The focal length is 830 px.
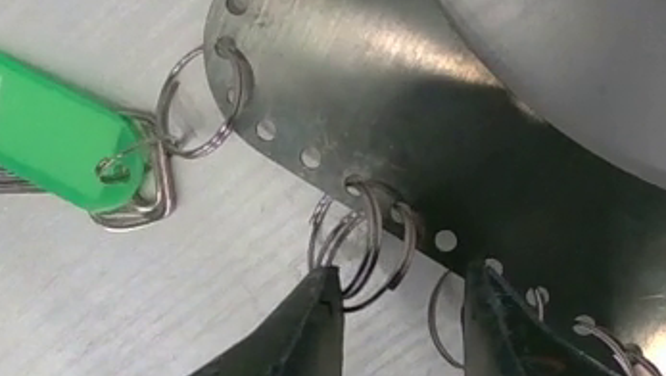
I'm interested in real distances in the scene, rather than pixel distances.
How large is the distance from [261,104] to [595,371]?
92 millimetres

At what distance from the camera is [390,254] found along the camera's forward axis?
0.547 ft

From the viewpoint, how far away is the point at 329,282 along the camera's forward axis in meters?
0.134

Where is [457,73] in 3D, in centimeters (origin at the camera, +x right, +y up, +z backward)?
(2.3, 2.1, -15.2)

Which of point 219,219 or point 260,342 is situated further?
point 219,219

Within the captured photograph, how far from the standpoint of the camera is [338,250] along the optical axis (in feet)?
0.553

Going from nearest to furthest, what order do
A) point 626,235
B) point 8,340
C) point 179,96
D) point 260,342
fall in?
1. point 260,342
2. point 626,235
3. point 179,96
4. point 8,340

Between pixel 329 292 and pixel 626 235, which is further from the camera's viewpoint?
pixel 626 235

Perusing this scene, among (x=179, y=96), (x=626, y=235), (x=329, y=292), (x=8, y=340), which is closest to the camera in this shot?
(x=329, y=292)

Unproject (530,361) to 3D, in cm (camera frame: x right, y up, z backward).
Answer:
(2.3, -2.0, -9.6)

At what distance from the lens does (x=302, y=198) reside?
0.553 feet

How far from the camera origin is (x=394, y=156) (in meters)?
0.159

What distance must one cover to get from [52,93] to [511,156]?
0.092 meters

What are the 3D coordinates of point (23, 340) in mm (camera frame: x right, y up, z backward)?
(-70, -35, -197)

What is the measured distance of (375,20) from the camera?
0.505ft

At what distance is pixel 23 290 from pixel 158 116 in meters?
0.056

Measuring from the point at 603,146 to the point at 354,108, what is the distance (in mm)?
47

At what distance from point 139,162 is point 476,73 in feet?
0.233

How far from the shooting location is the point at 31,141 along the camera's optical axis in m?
0.175

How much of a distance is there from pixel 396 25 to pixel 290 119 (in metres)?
0.028

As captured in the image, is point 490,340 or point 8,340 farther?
point 8,340

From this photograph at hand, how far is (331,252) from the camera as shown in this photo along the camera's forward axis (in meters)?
0.169

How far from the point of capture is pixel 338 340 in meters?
0.133
